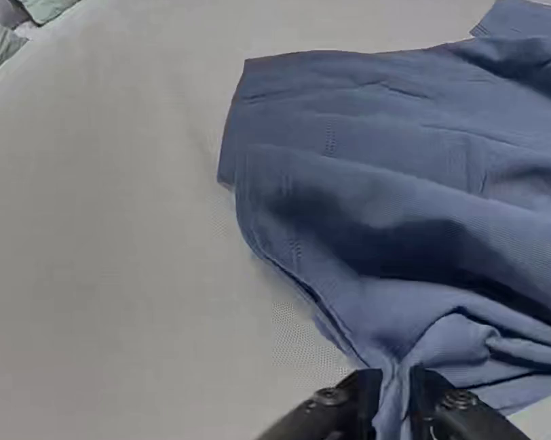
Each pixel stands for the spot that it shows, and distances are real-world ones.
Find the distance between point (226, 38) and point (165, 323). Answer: roughly 11.8 in
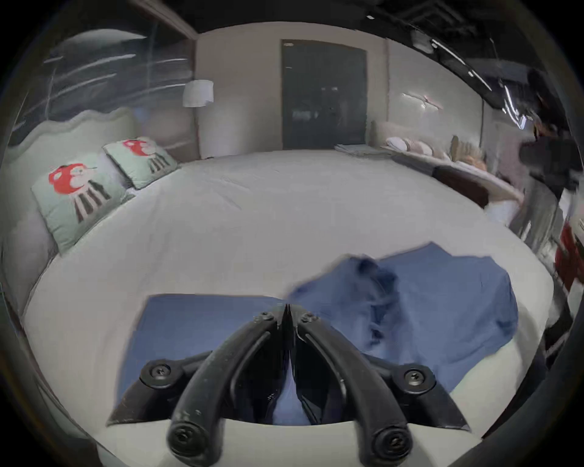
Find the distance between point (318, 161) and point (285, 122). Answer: roughly 83.6 in
